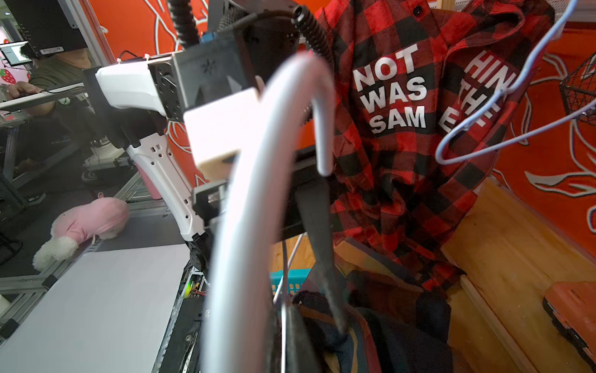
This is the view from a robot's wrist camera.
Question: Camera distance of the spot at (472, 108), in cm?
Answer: approx. 44.3 centimetres

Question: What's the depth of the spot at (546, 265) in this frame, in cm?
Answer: approx. 51.1 centimetres

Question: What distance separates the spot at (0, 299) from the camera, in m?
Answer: approx. 0.559 metres

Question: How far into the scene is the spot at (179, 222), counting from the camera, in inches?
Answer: approx. 17.6 inches

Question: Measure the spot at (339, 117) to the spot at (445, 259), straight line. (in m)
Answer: approx. 0.354 metres

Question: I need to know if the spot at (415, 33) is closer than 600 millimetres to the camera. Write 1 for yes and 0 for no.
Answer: 1

